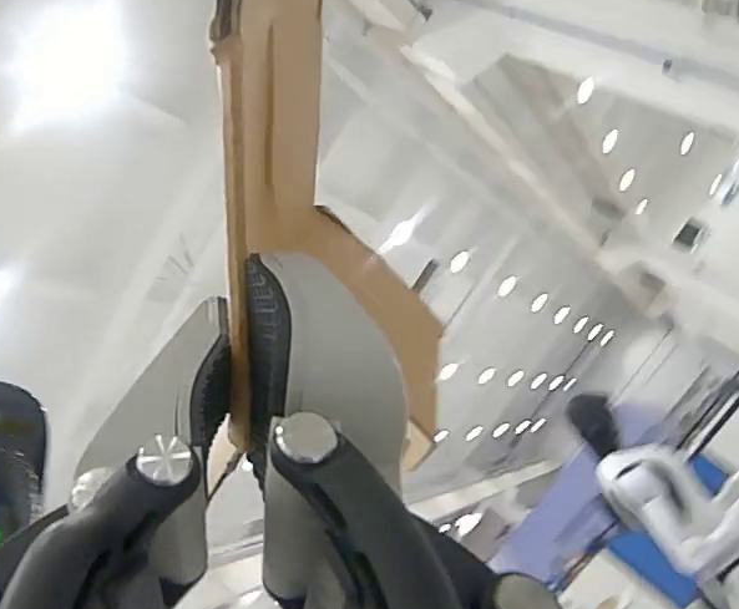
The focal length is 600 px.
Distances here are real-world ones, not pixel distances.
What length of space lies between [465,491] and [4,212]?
574.8 centimetres

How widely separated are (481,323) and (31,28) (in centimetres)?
533.1

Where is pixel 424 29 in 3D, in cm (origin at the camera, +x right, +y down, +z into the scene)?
(37.1, -172.3, 396.4)

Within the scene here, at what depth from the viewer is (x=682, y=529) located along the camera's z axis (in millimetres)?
2304

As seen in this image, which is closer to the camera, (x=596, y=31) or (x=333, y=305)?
(x=333, y=305)

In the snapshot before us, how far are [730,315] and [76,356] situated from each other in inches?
236.74

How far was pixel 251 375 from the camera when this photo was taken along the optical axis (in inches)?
4.53

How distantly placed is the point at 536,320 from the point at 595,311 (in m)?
0.716

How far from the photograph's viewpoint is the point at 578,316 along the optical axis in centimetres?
778.8

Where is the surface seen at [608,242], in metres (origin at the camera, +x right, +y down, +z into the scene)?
(2.604, -0.673, 7.409)

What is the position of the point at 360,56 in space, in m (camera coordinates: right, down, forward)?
(-0.018, -1.732, 4.335)

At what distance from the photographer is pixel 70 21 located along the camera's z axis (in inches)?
119.62

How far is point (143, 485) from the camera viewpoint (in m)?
0.078

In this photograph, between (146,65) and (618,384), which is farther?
(618,384)

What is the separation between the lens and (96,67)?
10.679ft

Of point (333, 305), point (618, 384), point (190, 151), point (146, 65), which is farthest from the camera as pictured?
point (618, 384)

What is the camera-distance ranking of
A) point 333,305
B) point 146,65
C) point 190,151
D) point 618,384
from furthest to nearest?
point 618,384
point 190,151
point 146,65
point 333,305

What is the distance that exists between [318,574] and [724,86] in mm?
4635

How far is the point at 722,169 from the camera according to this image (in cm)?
665.3

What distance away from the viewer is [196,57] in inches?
144.17

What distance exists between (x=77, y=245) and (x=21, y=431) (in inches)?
147.63

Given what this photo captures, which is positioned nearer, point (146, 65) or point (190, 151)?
point (146, 65)

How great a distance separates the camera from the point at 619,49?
12.193 ft
